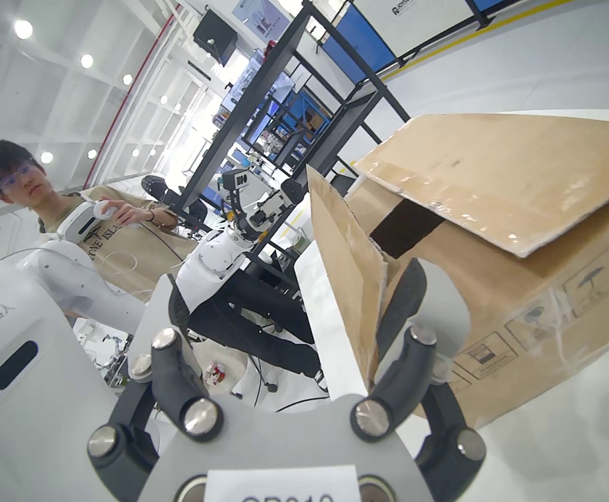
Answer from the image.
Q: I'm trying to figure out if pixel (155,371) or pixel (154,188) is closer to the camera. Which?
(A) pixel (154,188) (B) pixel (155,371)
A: B
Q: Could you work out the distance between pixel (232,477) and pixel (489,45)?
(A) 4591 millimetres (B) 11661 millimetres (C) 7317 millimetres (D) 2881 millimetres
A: D
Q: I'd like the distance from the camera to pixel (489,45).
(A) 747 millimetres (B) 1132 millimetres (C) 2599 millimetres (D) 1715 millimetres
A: D
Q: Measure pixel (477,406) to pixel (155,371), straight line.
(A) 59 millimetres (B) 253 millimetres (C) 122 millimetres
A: B
